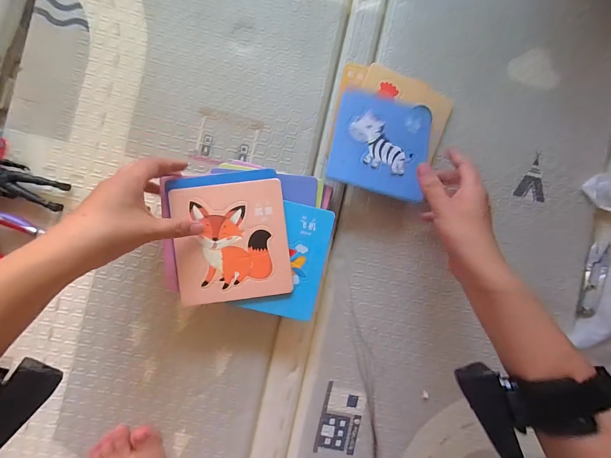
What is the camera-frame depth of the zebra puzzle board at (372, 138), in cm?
36.4
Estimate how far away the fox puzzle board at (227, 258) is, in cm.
32.4
